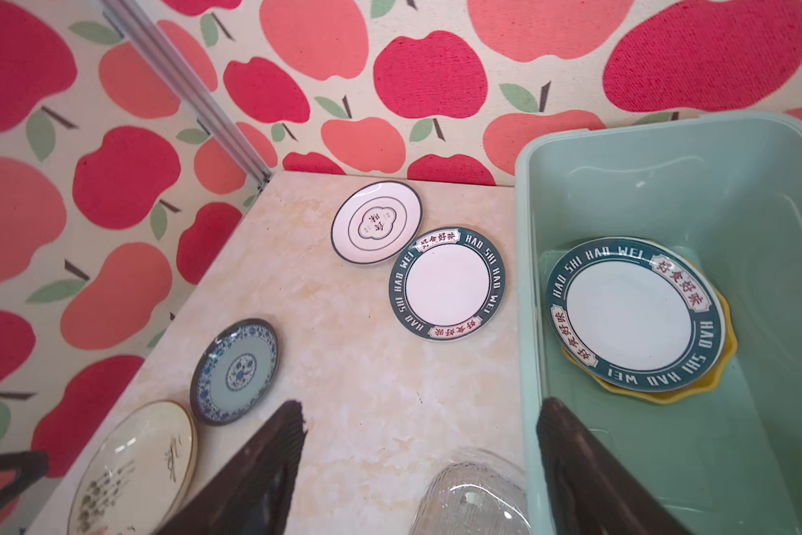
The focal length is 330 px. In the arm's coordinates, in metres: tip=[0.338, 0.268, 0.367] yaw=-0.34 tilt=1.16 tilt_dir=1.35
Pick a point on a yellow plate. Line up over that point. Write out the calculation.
Yellow plate: at (725, 355)
Spot straight below the gripper: (503, 485)
Offset right in the picture: about 0.252 m
Offset up in the picture: about 0.098 m
Picture right, in the arm's axes = (cos(yaw), sin(yaw)) = (cos(-0.34), sin(-0.34)) = (0.943, -0.333)
Picture up, in the arm's axes = (-sin(yaw), cos(yaw)) = (0.333, 0.943)
Move = offset right * picture right + offset up * picture up = 0.252 * (0.943, -0.333) + 0.098 * (0.333, 0.943) = (0.270, 0.008) m
New position = tip + move = (0.338, 0.268) + (0.270, 0.008) = (0.608, 0.276) m
Distance to move = sqrt(0.270^2 + 0.008^2) = 0.270 m
Lined up already (within 0.02 m)? 0.270 >= 0.02, so no
